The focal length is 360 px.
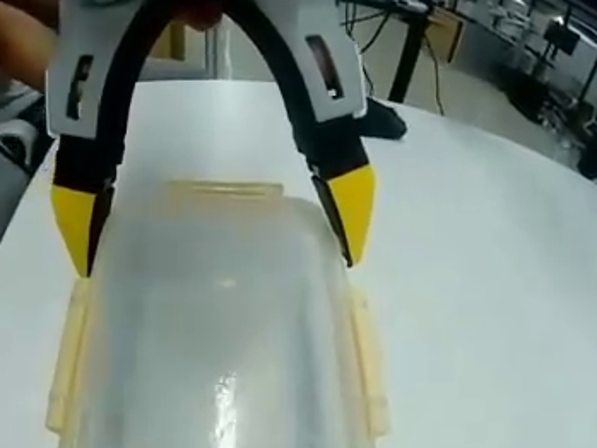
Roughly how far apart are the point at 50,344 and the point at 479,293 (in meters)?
0.32

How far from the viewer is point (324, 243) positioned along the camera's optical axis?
0.20m

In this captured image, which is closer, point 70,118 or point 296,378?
point 70,118

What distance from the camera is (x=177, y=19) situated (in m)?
0.13

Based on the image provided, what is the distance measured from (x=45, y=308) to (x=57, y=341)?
0.03 m

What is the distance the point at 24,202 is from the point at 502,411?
410mm

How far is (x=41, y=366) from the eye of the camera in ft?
0.51

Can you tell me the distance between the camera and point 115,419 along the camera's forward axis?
0.405 feet

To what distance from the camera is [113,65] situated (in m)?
0.12

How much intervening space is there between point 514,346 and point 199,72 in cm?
93.7

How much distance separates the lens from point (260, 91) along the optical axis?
1.436ft

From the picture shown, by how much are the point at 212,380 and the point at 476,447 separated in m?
0.18

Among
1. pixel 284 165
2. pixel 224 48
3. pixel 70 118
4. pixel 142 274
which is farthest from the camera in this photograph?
pixel 224 48

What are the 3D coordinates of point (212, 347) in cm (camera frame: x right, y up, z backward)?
(-4.1, -6.1, -16.5)

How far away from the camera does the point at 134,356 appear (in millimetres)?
150

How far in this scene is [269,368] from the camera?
0.535ft

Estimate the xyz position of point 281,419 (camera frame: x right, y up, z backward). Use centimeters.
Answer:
(-0.5, -8.6, -14.3)

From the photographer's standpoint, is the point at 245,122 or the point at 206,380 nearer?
the point at 206,380

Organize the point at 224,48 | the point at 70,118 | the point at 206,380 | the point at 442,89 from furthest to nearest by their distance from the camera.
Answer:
the point at 442,89, the point at 224,48, the point at 206,380, the point at 70,118

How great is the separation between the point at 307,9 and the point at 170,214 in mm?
133

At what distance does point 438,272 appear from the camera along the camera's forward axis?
0.28 m

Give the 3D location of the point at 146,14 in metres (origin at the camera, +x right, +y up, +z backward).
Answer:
(-0.050, 0.083, -0.112)

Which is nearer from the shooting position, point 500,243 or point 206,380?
point 206,380
